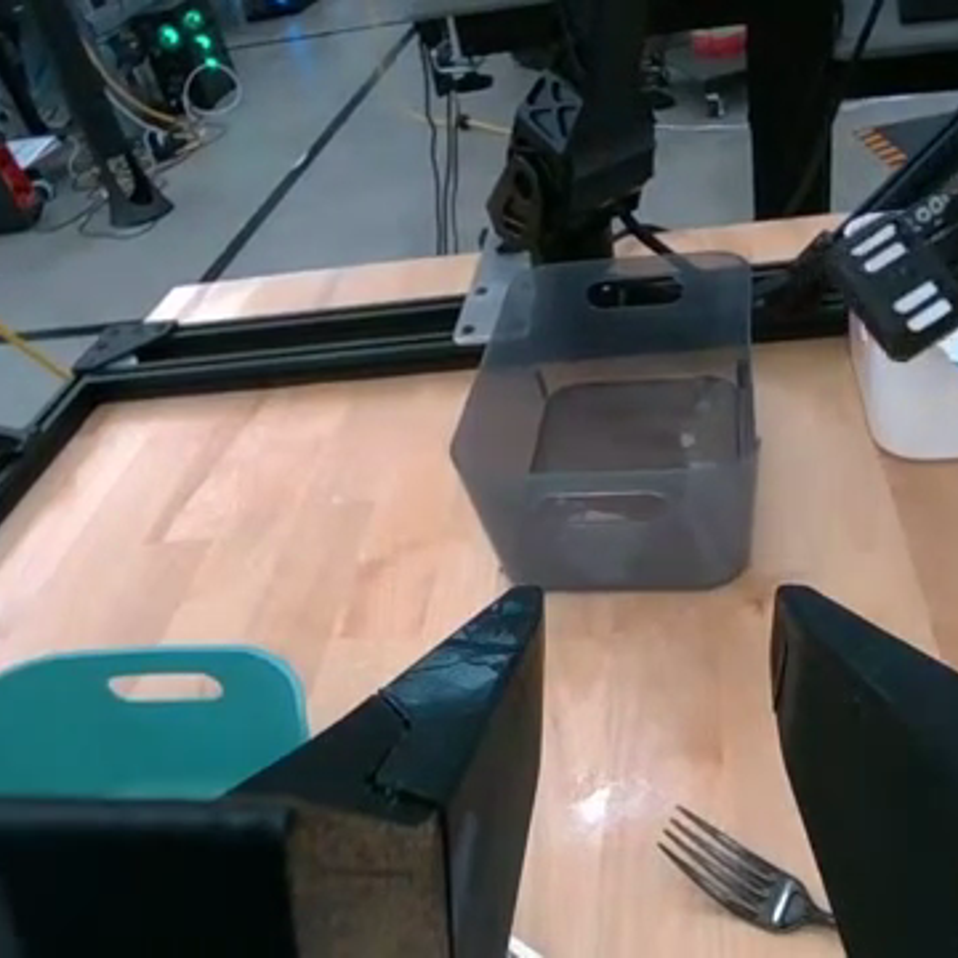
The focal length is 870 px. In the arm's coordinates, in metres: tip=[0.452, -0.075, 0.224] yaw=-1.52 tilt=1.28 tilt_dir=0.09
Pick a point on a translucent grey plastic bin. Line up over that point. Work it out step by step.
Translucent grey plastic bin: at (605, 437)
Spot straight below the gripper: below the image
Gap right in the image ≈ -0.019 m
Gap up in the image ≈ 0.354 m
Image right, in the arm's axes = (cos(yaw), sin(yaw)) = (cos(-1.52), sin(-1.52)) = (0.051, -0.999)
Image up, in the arm's axes = (-sin(yaw), cos(yaw)) = (0.999, 0.051)
Move = gap right · image right + gap up · image up = -0.019 · (0.051, -0.999) + 0.354 · (0.999, 0.051) = (0.353, 0.037) m
New position = tip + move = (0.452, -0.075) + (0.353, 0.037) = (0.805, -0.038) m
Distance to move = √(0.353² + 0.037²) = 0.355 m
Lined up to begin with (within 0.02 m)? 0.355 ≥ 0.02, so no
